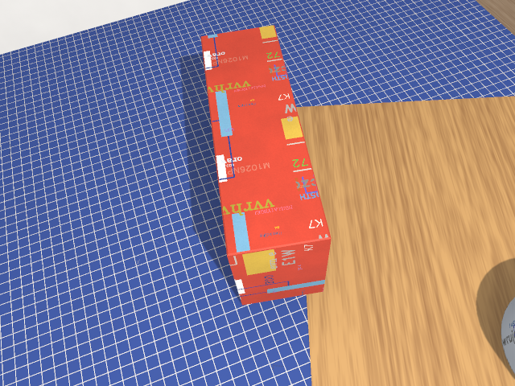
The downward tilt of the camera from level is 57°.
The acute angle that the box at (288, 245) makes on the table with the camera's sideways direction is 82°.
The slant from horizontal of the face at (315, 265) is 90°.
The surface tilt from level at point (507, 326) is 90°.
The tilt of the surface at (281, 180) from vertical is 90°.
